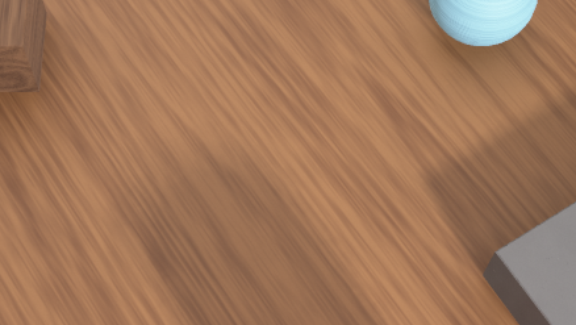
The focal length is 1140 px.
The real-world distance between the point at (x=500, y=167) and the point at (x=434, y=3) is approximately 10.7cm.
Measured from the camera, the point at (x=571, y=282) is 61.9cm away.
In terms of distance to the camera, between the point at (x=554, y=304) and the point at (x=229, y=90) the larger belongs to the point at (x=229, y=90).
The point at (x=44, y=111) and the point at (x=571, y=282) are 32.8cm apart.
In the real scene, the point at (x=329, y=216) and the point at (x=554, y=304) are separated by 13.9cm, point to point.
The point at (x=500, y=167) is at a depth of 69.1cm.
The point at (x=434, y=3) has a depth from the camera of 69.4cm.
